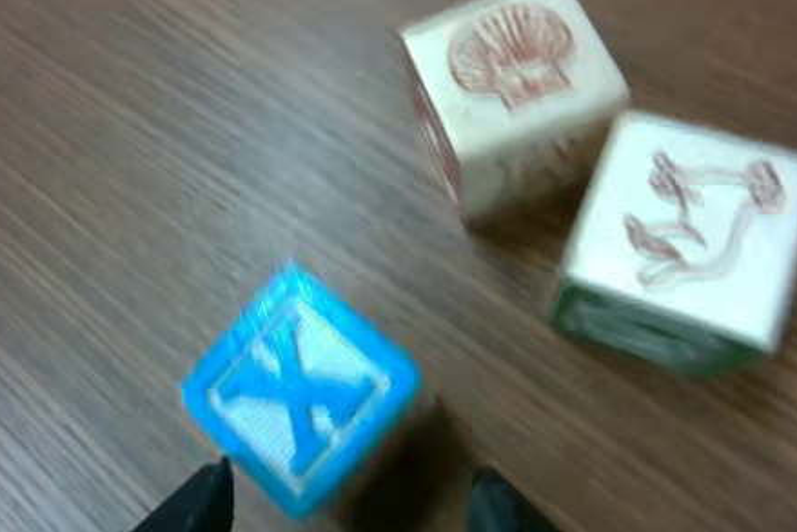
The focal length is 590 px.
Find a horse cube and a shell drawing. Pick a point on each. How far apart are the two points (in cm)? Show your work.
Horse cube: at (679, 267), depth ~ 8.6 cm
Shell drawing: at (511, 49), depth ~ 10.2 cm
Offset across the image ~ 4.3 cm
Depth offset = 10.2 - 8.6 = 1.6 cm
Straight-line distance = sqrt(offset across the image**2 + depth offset**2) = sqrt(4.3**2 + 1.6**2) = 4.6 cm
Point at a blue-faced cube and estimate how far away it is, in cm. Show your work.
Pixel: (302, 387)
Edges: (236, 463), (363, 319)
Size in pixels = sqrt((363 - 236)**2 + (463 - 319)**2) = 192 px
Real size ~ 3.0 cm
Distance from the camera = focal length * real size / size in pixels = 590 * 3.0 / 192 = 9.2 cm
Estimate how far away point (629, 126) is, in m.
0.094
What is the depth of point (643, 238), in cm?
8.9
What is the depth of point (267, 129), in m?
0.144
